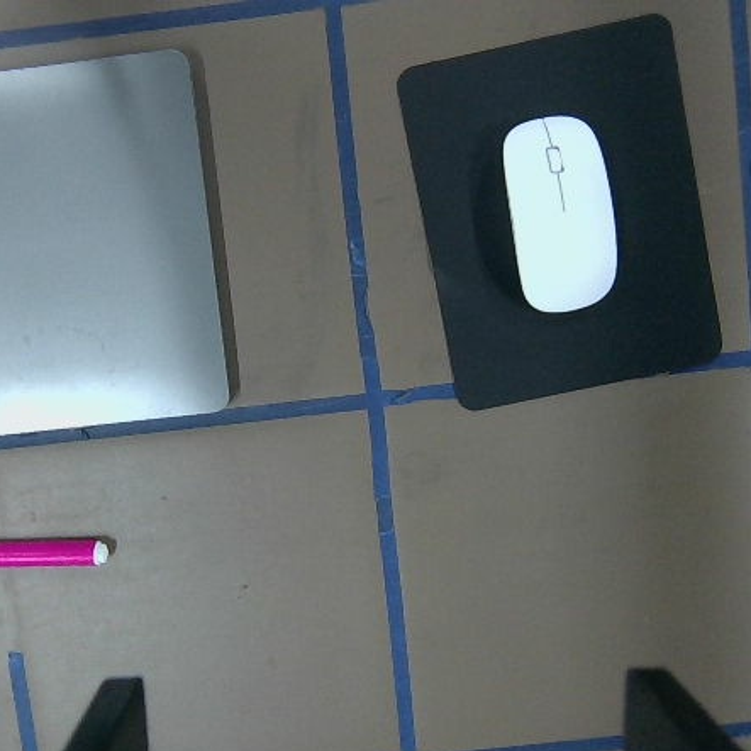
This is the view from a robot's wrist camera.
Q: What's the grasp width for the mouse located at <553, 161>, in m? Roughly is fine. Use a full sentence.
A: The real-world width of the mouse located at <553, 161> is close to 0.06 meters.
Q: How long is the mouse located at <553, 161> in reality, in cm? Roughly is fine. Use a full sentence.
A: The longest measurement of the mouse located at <553, 161> is around 11 centimeters.
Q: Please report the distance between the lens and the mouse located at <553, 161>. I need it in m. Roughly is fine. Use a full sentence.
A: The estimated depth of the mouse located at <553, 161> from the camera is 0.45 meters.
